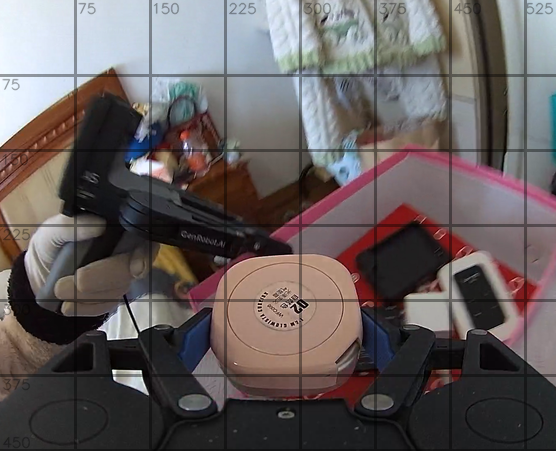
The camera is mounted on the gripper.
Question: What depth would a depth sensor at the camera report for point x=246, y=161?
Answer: approx. 113.5cm

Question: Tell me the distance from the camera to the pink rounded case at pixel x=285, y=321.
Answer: approx. 10.8cm

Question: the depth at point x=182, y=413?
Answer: approx. 5.1cm

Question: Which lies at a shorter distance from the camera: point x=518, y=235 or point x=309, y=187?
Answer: point x=518, y=235

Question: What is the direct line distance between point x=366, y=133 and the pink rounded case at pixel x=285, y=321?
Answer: approx. 120.5cm

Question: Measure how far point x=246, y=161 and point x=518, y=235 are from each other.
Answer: approx. 99.5cm

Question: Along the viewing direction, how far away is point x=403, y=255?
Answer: approx. 30.2cm

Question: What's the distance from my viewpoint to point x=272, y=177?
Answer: approx. 161.6cm

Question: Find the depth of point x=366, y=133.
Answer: approx. 118.4cm

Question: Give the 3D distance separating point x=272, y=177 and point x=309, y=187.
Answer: approx. 22.5cm

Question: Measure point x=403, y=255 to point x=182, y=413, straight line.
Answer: approx. 29.3cm

